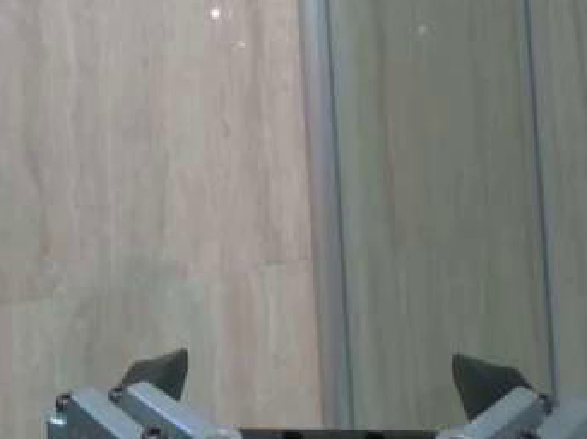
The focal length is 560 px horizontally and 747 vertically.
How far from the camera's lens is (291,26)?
0.90 m

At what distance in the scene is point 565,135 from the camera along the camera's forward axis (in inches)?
48.70

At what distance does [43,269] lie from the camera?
2.301 ft

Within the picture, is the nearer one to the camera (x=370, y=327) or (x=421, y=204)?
(x=421, y=204)

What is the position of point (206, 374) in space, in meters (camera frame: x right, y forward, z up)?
(-0.126, 0.810, -0.167)

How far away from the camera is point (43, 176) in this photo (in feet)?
2.30

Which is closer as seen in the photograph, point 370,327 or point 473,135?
point 473,135

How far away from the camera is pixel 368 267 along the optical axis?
32.89 inches

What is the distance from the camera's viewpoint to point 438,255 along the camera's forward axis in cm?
71.9

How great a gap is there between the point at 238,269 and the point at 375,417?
25.9 centimetres

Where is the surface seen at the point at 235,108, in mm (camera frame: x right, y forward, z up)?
(-89, 840, 126)

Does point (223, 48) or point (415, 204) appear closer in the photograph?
point (415, 204)

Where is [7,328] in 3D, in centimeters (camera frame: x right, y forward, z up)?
(-34.7, 68.0, -9.9)

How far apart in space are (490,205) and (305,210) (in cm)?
32.7

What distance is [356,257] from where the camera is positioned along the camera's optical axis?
2.818 ft

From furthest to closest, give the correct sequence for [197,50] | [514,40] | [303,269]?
[303,269] → [197,50] → [514,40]

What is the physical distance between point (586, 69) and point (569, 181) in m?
0.23

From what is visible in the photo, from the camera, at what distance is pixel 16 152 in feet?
2.25

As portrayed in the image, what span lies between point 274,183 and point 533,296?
0.41 m

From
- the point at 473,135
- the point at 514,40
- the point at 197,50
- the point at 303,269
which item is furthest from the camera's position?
the point at 303,269

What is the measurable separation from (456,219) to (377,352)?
0.21m

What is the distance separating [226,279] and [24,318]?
271 mm

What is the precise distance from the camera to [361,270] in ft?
2.78
